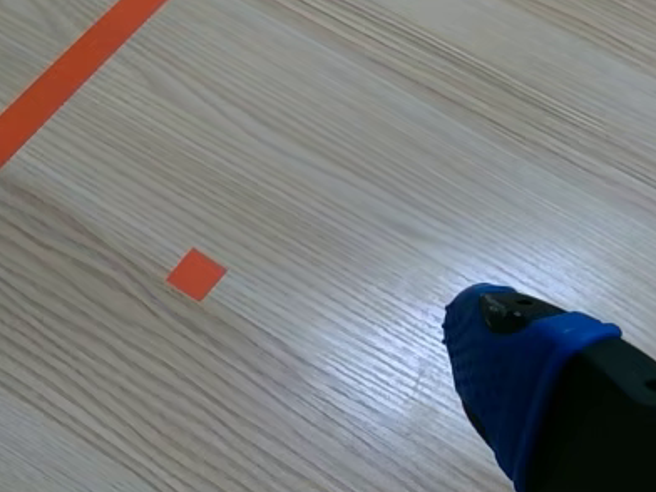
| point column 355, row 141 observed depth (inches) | 13 |
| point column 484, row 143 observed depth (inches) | 14 |
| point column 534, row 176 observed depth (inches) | 14 |
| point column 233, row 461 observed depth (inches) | 10 |
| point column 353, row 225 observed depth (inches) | 13 |
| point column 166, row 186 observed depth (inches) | 12 |
